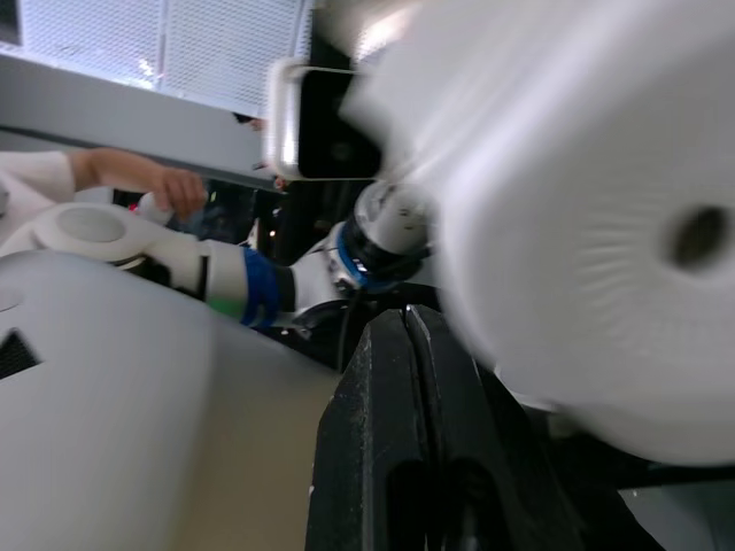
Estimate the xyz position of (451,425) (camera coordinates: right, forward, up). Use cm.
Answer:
(1.1, 6.2, -2.0)

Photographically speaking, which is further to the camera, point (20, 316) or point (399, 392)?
point (20, 316)

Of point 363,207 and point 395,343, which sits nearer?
point 395,343

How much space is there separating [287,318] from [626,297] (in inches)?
13.29

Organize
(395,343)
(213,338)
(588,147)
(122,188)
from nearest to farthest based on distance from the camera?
(588,147), (395,343), (213,338), (122,188)

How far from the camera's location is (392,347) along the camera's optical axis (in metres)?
0.077

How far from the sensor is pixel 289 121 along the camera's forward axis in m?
0.168

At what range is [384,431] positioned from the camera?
6.1cm

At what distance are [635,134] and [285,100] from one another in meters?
0.138

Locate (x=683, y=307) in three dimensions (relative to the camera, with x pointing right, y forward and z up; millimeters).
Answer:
(44, 62, -4)

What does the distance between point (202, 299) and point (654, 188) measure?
0.322 metres

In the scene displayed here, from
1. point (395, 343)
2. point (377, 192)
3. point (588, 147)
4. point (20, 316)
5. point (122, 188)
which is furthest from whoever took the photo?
point (122, 188)

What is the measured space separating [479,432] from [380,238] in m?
0.270

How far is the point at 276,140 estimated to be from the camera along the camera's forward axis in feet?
0.573

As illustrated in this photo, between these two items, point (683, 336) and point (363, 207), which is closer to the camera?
point (683, 336)

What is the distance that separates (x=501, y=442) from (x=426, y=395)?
13 mm

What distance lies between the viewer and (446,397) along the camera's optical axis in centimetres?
6.6

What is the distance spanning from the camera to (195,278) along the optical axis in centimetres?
32.8

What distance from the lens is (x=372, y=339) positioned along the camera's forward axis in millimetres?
80

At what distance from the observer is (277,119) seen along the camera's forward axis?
172 mm

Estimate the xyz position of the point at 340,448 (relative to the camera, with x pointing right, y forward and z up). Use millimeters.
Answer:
(-4, 63, -24)

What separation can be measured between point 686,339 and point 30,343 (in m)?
0.221

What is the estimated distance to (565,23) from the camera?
0.056m
